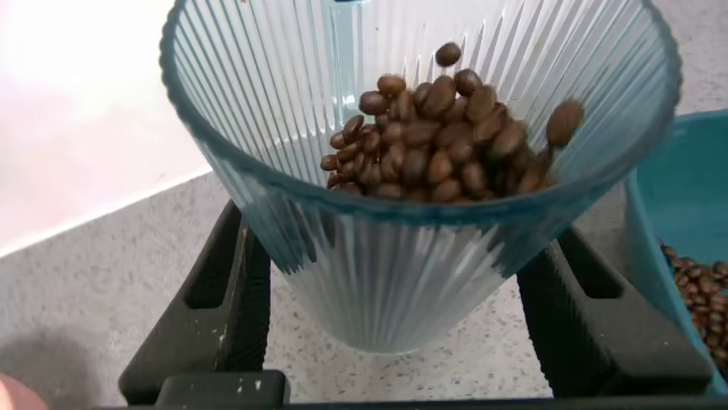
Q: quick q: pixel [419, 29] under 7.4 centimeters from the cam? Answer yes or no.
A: no
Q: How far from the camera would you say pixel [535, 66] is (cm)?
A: Maybe 9.2 centimeters.
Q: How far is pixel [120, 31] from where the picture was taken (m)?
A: Approximately 0.258 meters.
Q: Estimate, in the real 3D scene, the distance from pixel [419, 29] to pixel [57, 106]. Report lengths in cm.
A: Somewhere around 29.9 centimeters.
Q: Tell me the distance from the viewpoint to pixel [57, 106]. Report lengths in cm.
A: Pixel [57, 106] sits about 27.7 centimeters away.
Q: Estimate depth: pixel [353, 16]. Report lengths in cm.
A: Roughly 11.3 centimeters.
